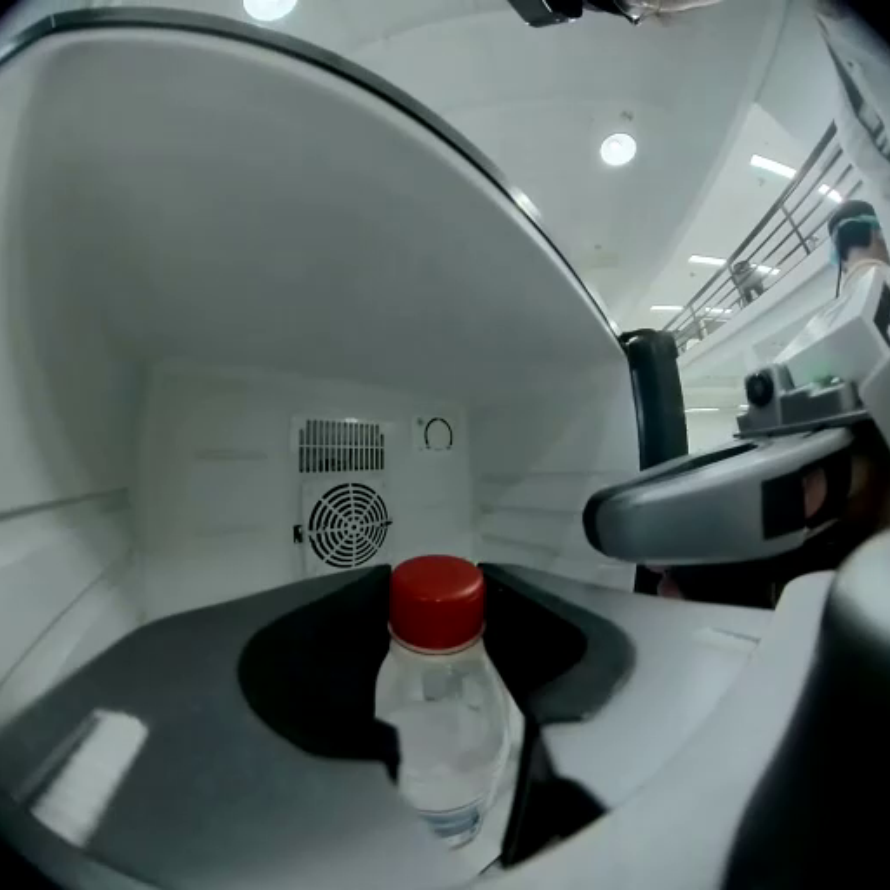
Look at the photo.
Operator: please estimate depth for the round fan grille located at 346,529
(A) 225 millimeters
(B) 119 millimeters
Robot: (A) 225 millimeters
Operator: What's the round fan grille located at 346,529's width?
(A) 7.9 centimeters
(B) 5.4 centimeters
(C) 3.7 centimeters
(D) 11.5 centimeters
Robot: (A) 7.9 centimeters
